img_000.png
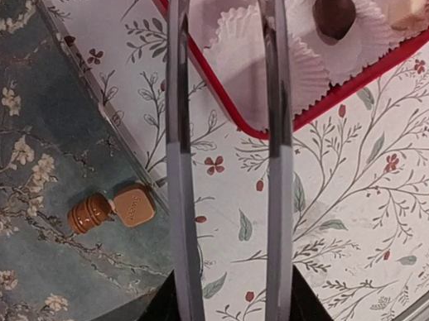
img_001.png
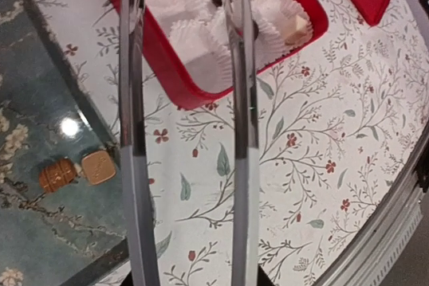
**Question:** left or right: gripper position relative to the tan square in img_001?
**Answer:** right

